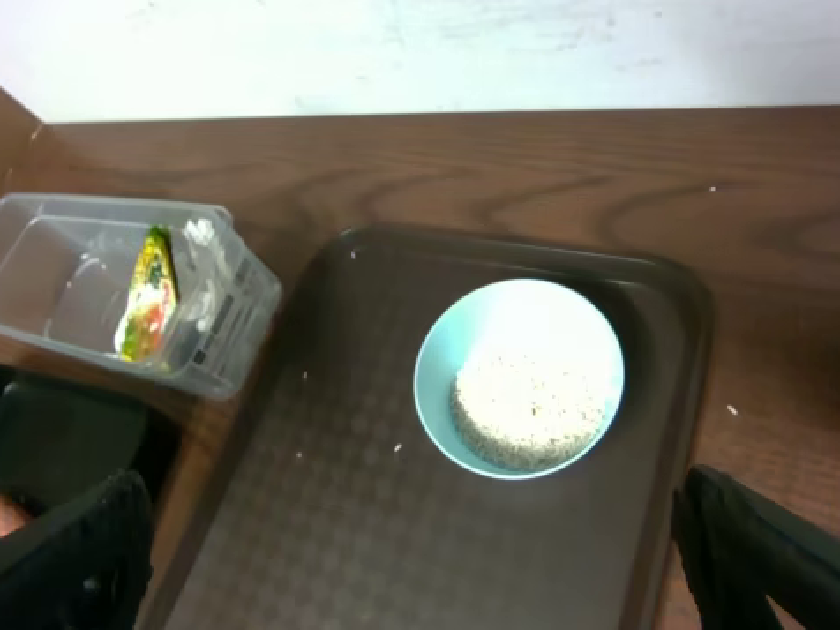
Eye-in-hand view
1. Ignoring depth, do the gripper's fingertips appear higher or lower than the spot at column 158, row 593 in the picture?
higher
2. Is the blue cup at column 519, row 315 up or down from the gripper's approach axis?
down
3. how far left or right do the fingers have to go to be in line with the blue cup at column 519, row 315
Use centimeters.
7.2cm right
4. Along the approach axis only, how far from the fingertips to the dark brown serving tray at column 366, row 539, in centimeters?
19.9cm
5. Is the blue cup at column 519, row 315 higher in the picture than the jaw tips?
yes
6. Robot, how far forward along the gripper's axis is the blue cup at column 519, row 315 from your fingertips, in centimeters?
25.4cm
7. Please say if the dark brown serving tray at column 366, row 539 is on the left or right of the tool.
left
